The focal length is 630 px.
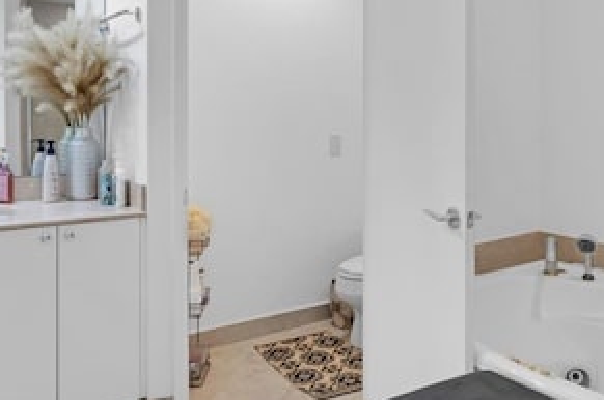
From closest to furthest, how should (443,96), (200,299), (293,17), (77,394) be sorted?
(443,96) < (77,394) < (200,299) < (293,17)

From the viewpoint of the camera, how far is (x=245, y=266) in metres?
3.48

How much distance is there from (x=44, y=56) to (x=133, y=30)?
364 millimetres

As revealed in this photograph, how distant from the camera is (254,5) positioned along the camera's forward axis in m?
3.33

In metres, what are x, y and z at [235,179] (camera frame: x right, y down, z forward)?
(-0.35, -0.12, 3.41)

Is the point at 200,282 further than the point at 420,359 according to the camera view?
Yes

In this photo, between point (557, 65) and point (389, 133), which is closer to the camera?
point (389, 133)

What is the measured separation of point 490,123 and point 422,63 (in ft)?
2.62

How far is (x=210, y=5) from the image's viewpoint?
10.6 feet

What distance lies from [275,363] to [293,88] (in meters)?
1.46

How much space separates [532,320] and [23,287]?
1930 mm

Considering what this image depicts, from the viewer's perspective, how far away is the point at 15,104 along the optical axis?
2.69 meters

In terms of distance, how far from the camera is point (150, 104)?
2398mm

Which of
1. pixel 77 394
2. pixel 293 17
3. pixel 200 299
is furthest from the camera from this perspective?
pixel 293 17

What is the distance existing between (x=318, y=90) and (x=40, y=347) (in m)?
1.96

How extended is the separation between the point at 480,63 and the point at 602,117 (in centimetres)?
59

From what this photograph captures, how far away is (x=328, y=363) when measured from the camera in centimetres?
312

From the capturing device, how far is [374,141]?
2.47m

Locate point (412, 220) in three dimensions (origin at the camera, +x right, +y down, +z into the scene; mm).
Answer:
(399, 69, 2257)

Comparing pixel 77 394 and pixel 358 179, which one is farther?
pixel 358 179

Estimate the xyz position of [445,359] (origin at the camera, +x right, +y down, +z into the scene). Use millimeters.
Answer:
(476, 519, 2108)

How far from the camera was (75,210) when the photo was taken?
2.49 metres

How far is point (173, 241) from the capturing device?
251cm
